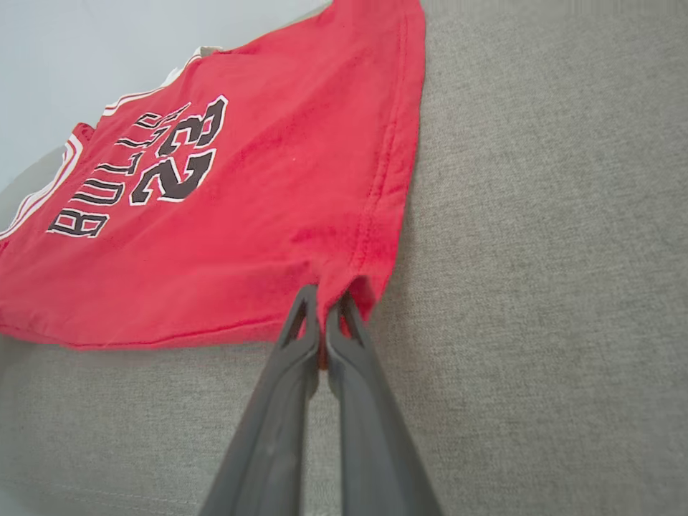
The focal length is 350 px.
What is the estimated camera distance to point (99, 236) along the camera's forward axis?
0.250 m

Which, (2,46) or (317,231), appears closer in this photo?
(317,231)

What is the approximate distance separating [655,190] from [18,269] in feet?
1.317

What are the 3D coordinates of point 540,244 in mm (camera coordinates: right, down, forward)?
(76, -5, 139)

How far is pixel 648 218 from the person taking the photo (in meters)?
0.128

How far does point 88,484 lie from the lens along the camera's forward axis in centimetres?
17.1

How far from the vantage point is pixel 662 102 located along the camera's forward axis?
0.150 meters

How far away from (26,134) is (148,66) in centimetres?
35.5

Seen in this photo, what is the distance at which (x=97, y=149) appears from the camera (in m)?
0.369

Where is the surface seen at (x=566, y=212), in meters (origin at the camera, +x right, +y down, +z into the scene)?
(0.087, -0.018, 0.141)

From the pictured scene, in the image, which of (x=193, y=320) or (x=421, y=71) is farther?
(x=421, y=71)

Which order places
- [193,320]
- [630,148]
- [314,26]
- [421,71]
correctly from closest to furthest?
1. [630,148]
2. [193,320]
3. [421,71]
4. [314,26]

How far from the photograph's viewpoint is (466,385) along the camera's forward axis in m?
0.127

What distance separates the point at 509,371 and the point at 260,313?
4.28 inches

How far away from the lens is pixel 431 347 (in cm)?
13.7

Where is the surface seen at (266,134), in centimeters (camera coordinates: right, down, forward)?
(-4.9, -7.8, 22.7)

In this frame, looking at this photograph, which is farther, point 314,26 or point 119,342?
point 314,26

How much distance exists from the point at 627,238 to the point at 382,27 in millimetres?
204

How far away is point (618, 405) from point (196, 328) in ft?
0.577

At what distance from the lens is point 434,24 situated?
248 mm

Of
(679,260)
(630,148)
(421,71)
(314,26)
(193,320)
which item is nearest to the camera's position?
(679,260)

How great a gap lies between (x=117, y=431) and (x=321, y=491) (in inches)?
4.90

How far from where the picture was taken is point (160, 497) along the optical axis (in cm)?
15.3
